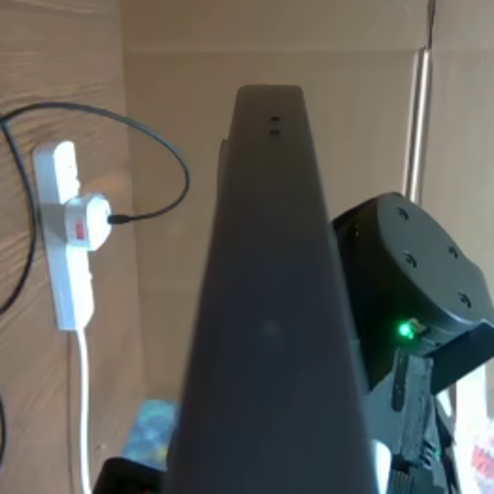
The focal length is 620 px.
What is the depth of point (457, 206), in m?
0.94
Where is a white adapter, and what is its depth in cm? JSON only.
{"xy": [74, 214], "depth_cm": 61.8}
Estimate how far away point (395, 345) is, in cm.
21.5
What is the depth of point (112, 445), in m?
0.89
